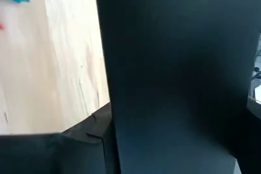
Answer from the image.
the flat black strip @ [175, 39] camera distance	5.8 cm
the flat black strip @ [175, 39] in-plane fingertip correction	0.6 cm to the left / 4.1 cm up
